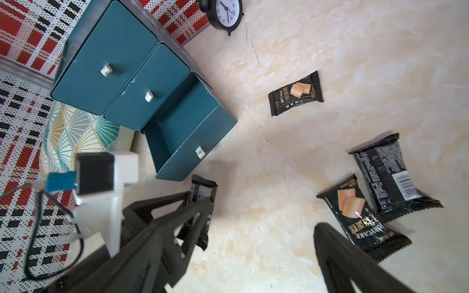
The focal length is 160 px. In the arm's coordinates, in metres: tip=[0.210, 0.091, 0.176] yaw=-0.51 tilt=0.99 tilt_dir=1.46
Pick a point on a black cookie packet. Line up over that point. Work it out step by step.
Black cookie packet: pixel (302, 92)
Going straight down, the gripper lands at: (298, 229)
Offset right in the picture ≈ 0.038 m
Offset up in the picture ≈ 0.188 m
Picture right, in the arm's axes = (cos(yaw), sin(yaw)) = (cos(-0.51), sin(-0.51)) = (0.873, -0.488)
Picture up, in the arm's axes = (-sin(yaw), cos(yaw)) = (0.488, 0.873)
Move = offset right × picture right + offset up × picture up = 0.038 × (0.873, -0.488) + 0.188 × (0.488, 0.873) = (0.125, 0.146) m
Goal = tip + move = (0.210, 0.091) + (0.125, 0.146) = (0.335, 0.237) m
Length of the move = √(0.125² + 0.146²) = 0.192 m
Lined up to begin with (within 0.02 m)? 0.192 ≥ 0.02, so no
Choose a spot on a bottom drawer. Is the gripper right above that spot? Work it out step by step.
Bottom drawer: pixel (191, 122)
Going straight down, the gripper lands at: (298, 229)
Offset right in the picture ≈ -0.221 m
Offset up in the picture ≈ 0.218 m
Picture right, in the arm's axes = (cos(yaw), sin(yaw)) = (cos(-0.51), sin(-0.51)) = (0.873, -0.488)
Picture up, in the arm's axes = (-sin(yaw), cos(yaw)) = (0.488, 0.873)
Move = offset right × picture right + offset up × picture up = -0.221 × (0.873, -0.488) + 0.218 × (0.488, 0.873) = (-0.087, 0.298) m
Goal = tip + move = (0.210, 0.091) + (-0.087, 0.298) = (0.123, 0.389) m
Length of the move = √((-0.087)² + 0.298²) = 0.310 m
Lined up (within 0.02 m)? 0.310 ≥ 0.02, so no
